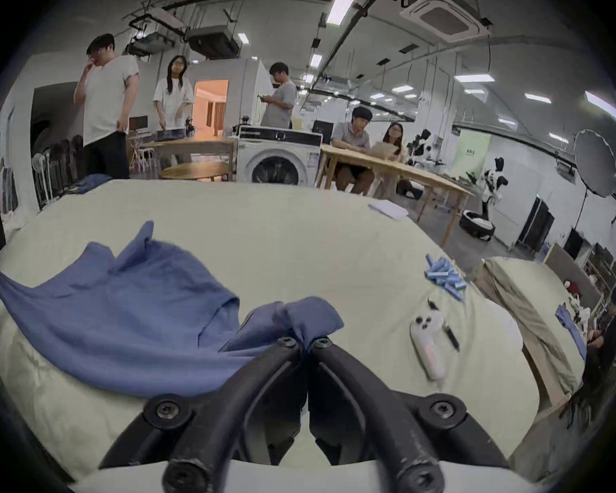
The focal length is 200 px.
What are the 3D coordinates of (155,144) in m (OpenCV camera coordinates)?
(-1.218, -0.817, 1.109)

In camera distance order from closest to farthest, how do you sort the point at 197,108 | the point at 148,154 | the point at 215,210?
the point at 215,210 < the point at 148,154 < the point at 197,108

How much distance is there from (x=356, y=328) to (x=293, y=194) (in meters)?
0.649

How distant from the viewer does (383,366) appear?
0.248 meters

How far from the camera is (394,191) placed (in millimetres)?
2144

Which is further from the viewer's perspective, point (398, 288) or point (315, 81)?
point (315, 81)

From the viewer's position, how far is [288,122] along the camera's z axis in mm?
2020

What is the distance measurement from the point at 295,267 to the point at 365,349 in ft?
0.718

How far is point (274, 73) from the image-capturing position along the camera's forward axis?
5.477 ft

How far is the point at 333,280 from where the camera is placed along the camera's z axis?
0.400 meters

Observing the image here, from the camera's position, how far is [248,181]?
135.6 cm

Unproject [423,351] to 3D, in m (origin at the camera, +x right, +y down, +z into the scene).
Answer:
(0.190, 0.172, 0.254)

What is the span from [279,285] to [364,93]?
8.863 meters

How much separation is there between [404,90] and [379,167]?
7165 millimetres

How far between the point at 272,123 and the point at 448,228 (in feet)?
7.815

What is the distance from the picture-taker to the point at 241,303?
307mm

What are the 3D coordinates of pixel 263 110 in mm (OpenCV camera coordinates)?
(-1626, -5061, 6009)

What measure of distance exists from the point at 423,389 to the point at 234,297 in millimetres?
336

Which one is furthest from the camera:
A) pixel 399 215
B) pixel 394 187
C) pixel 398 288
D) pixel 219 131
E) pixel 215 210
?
pixel 219 131

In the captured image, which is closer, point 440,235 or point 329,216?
point 329,216

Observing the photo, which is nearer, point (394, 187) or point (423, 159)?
point (394, 187)

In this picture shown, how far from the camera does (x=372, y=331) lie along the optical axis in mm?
302

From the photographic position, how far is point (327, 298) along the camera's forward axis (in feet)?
1.158
